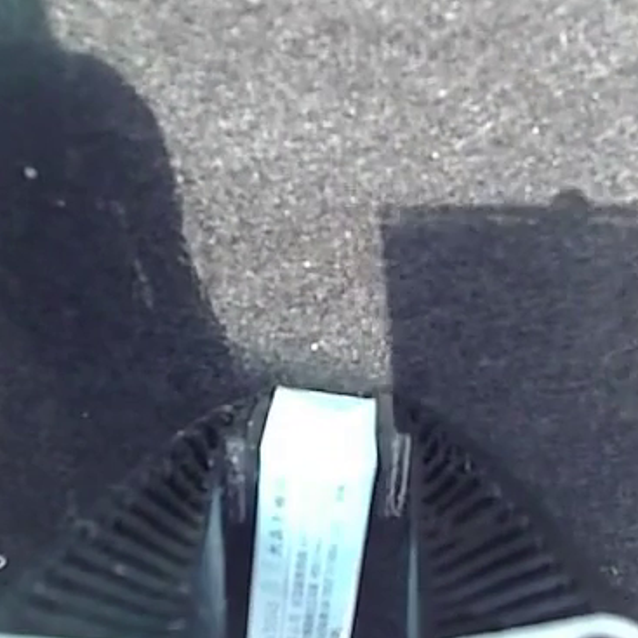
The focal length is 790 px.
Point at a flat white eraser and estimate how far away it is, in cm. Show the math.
Location: (306, 538)
Edge pixels: (253, 547), (362, 555)
Apparent size = √((362 - 253)² + (555 - 547)²) = 109 px
Physical size ≈ 1.6 cm
Depth = focal length × physical size / apparent size = 790 × 1.6 / 109 = 11.6 cm
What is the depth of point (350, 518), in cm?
11.1
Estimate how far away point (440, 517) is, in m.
0.098
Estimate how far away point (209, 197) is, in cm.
10.8
